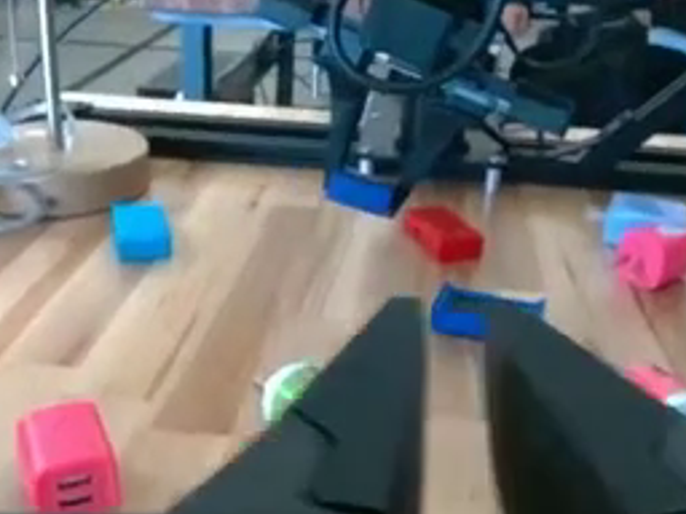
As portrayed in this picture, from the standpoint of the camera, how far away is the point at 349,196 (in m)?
0.495

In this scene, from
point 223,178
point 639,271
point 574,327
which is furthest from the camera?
point 223,178

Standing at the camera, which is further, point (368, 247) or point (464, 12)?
point (368, 247)

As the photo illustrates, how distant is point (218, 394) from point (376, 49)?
0.189 m

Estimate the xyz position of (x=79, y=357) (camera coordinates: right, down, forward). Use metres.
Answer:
(-0.139, 0.052, 0.468)

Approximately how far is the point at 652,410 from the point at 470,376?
0.394 metres

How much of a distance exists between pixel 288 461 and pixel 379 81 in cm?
38.2

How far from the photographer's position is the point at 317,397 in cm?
7.8

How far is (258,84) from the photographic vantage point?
2645 mm

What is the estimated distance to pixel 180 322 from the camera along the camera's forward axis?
504mm

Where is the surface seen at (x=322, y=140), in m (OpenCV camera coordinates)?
(-0.018, -0.105, 0.775)

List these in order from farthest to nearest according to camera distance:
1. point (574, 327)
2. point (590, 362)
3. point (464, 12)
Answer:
point (574, 327), point (464, 12), point (590, 362)

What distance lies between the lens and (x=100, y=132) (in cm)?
70.9

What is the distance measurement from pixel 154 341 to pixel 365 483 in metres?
0.434

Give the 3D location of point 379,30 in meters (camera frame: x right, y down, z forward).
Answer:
(0.018, -0.110, 0.416)

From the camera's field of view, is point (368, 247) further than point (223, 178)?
No

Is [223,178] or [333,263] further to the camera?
[223,178]

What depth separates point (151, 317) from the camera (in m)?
0.509

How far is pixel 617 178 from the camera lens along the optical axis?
734mm

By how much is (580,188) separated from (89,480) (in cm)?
51.0

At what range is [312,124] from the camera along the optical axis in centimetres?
80.1

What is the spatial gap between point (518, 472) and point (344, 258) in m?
0.504

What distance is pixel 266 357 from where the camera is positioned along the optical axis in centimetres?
47.4
